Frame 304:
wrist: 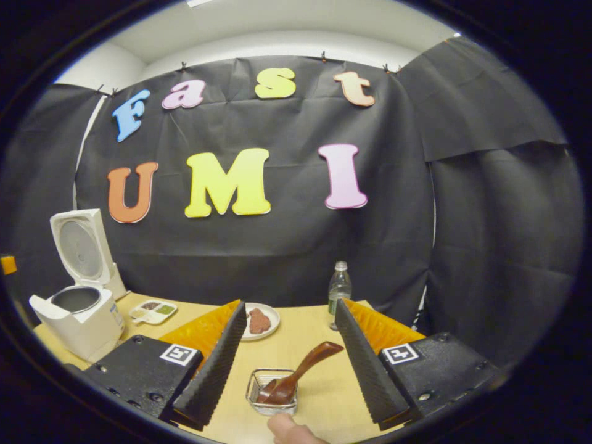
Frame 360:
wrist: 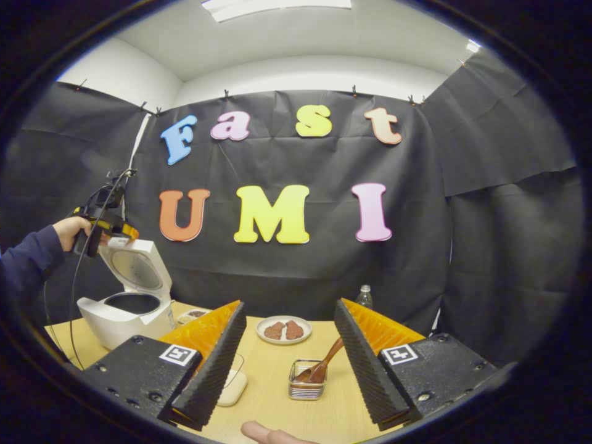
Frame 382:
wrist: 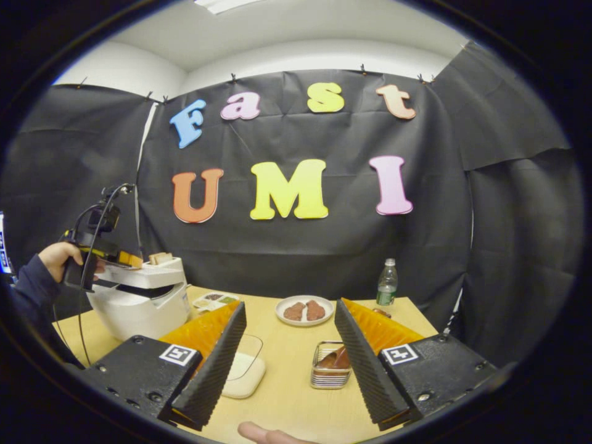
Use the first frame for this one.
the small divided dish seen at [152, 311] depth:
18.7 inches.
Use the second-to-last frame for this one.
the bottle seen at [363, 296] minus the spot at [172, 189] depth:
-13.0 inches.
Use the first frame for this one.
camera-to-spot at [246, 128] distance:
29.0 inches.
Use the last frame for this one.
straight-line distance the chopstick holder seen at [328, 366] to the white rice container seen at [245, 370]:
7.4 inches.
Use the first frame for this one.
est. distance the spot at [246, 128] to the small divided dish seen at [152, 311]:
34.7 inches.
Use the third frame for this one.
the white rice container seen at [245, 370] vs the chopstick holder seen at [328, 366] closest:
The chopstick holder.
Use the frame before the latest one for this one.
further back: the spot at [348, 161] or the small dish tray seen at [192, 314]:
The spot at [348, 161].
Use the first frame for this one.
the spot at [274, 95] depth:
28.7 inches.
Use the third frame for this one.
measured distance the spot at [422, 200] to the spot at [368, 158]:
13.2 inches.
